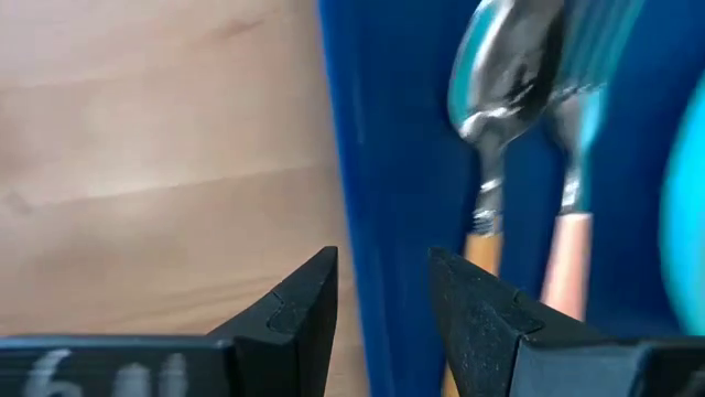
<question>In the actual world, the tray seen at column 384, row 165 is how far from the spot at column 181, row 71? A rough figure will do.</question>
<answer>3 inches</answer>
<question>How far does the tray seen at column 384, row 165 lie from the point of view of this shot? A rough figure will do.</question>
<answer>6 inches</answer>
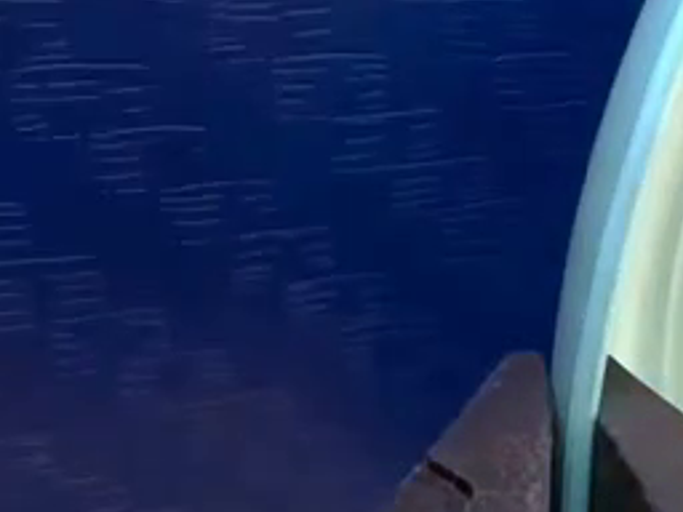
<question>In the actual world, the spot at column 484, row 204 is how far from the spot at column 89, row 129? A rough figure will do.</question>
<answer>2 inches</answer>
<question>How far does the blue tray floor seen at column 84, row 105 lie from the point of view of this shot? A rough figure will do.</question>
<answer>5 inches</answer>
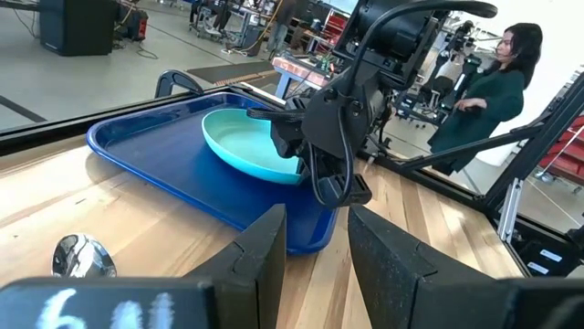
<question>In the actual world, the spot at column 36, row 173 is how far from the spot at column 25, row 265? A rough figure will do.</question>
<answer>5 inches</answer>
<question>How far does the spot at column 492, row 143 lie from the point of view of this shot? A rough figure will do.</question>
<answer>27 inches</answer>
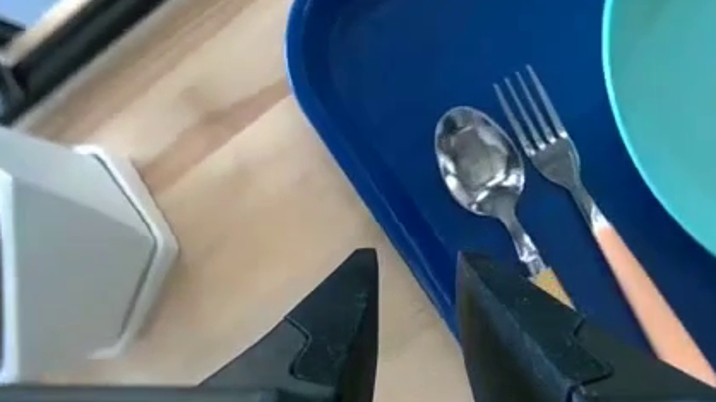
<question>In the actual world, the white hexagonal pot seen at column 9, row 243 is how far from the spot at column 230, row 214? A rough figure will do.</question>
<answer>6 inches</answer>
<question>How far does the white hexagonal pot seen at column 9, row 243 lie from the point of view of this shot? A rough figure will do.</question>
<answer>8 inches</answer>
